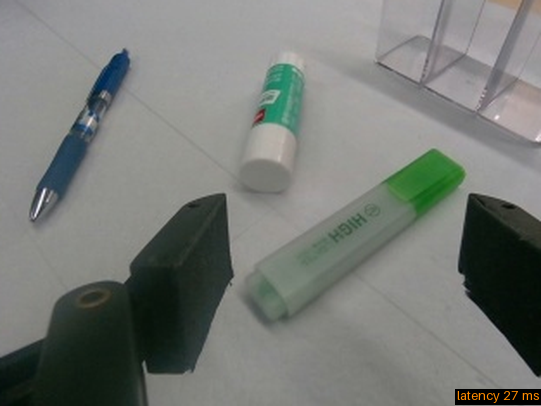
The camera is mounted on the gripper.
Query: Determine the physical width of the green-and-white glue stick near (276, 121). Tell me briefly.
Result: Somewhere near 23 millimetres.
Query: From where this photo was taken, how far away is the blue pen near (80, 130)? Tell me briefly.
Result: 211 millimetres, roughly.
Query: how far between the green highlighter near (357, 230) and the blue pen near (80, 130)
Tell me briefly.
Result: The distance is about 166 millimetres.
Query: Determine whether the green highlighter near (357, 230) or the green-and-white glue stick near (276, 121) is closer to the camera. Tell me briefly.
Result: The green highlighter, it seems.
